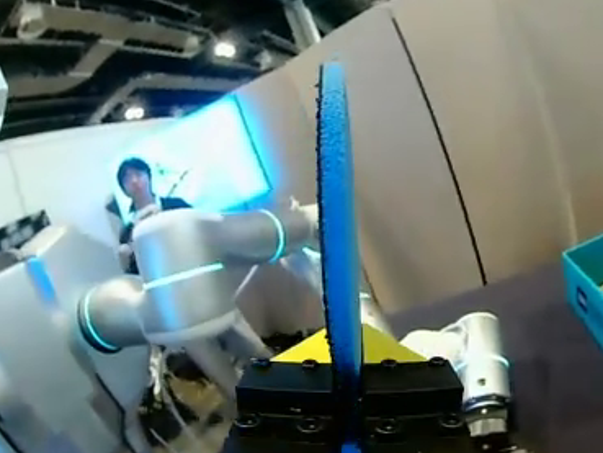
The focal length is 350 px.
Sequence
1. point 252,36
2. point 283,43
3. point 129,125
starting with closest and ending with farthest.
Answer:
1. point 129,125
2. point 252,36
3. point 283,43

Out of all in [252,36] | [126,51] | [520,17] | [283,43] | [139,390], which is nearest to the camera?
[139,390]

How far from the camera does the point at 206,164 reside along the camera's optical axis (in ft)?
6.857

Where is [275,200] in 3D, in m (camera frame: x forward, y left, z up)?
(2.193, 0.168, 0.165)

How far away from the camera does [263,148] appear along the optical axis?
83.38 inches

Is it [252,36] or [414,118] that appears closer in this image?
[414,118]

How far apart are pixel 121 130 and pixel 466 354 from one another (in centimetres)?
367.0

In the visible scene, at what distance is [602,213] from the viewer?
1.410 meters

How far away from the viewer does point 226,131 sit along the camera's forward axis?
2045 millimetres

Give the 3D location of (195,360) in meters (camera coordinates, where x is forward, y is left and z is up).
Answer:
(1.736, 0.599, -0.735)

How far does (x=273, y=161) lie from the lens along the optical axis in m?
2.133

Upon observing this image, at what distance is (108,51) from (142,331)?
15.604ft

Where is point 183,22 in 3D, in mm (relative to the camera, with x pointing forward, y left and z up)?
(4311, 1887, 2984)

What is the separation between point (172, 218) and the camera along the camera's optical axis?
0.441 meters

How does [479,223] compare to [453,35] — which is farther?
[479,223]

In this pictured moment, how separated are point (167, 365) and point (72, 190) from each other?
1807 millimetres

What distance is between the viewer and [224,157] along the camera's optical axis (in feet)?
6.827

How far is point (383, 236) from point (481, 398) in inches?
61.02

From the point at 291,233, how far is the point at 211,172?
1572 millimetres

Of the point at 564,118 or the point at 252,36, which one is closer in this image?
the point at 564,118

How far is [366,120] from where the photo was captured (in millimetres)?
1733

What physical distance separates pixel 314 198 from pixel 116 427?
1822 millimetres

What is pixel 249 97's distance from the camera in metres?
2.050
